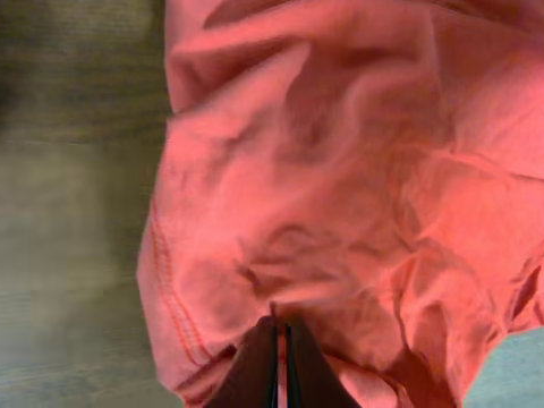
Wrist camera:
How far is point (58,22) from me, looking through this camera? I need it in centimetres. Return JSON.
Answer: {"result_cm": 14.0}
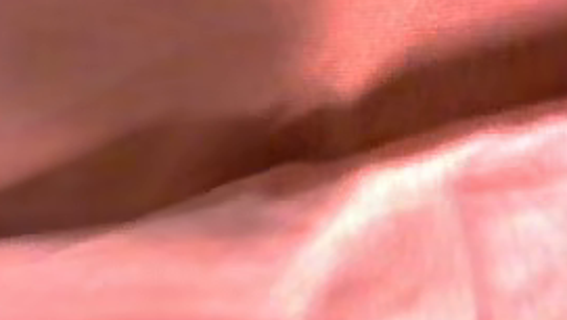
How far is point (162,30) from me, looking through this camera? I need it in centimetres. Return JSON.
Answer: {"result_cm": 13.2}
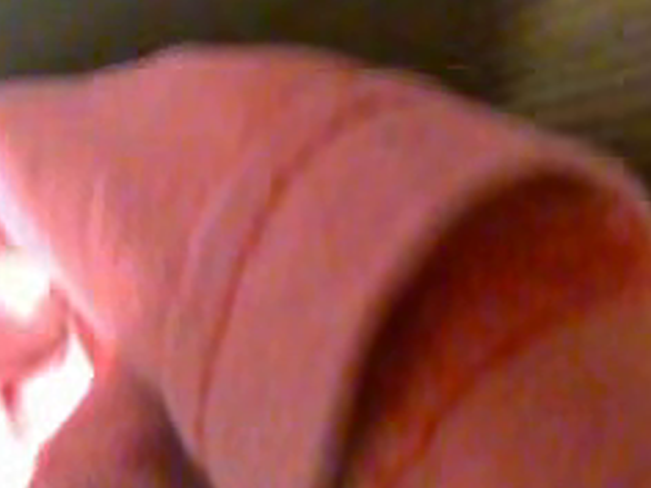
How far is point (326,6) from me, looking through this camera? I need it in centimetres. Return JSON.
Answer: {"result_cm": 13.0}
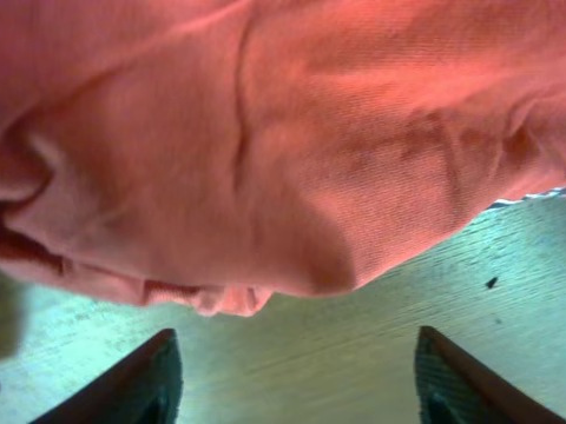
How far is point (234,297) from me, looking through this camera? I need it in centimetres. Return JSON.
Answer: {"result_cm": 13.8}
